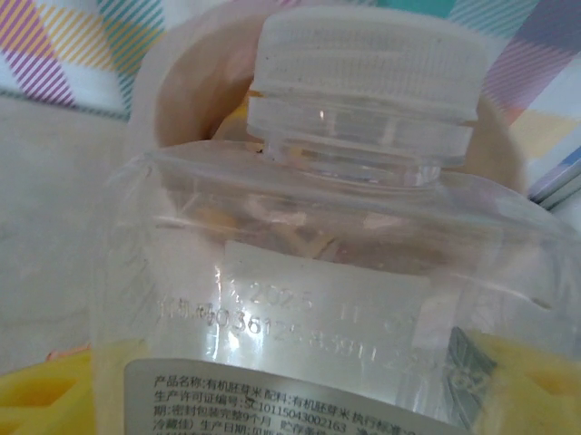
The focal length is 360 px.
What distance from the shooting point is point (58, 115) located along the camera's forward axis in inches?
23.04

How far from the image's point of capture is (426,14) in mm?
423

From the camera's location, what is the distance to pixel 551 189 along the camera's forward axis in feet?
2.087

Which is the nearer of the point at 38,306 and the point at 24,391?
the point at 24,391

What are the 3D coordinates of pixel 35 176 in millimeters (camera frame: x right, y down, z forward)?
(-369, -63, 520)

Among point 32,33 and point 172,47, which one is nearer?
point 172,47

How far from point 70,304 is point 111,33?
1.211 ft

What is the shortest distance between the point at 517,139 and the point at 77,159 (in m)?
0.694

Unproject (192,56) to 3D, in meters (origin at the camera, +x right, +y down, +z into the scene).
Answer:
(-0.068, -0.118, 0.258)

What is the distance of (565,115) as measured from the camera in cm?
51.9

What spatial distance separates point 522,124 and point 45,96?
775 mm

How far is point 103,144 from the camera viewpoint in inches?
22.40

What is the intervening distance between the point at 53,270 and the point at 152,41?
1.108ft

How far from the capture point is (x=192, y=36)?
0.256 metres

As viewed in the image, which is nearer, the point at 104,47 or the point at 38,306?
the point at 38,306

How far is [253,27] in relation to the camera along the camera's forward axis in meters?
0.288

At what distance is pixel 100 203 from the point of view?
0.514 meters
